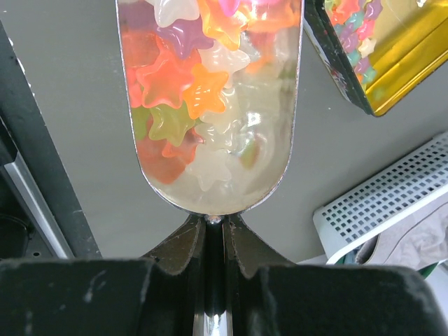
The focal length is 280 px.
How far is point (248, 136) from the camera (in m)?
0.101
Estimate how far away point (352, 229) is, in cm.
40.4
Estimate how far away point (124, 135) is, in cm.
29.2
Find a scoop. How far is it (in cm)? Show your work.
Pixel: (211, 64)
Endpoints: (129, 107), (295, 107)
Size in the image = 295 - 129 = 166 px
Actual size ≈ 5.9 cm
Depth = focal length × actual size / size in the image = 280 × 5.9 / 166 = 10.0 cm
